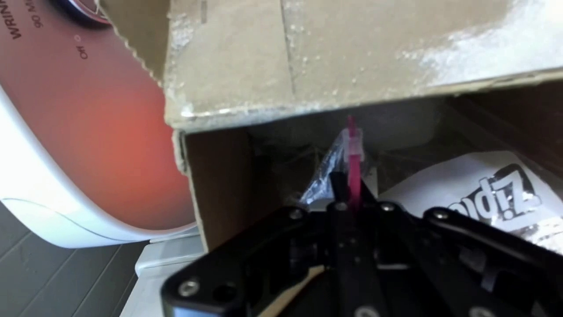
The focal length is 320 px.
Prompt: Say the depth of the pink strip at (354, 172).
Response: The camera is 146 mm from the pink strip at (354, 172).

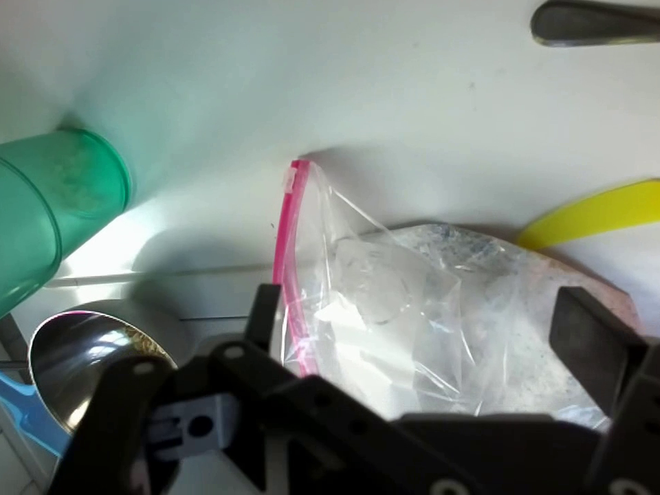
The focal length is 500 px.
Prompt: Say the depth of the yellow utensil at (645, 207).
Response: The camera is 262 mm from the yellow utensil at (645, 207).

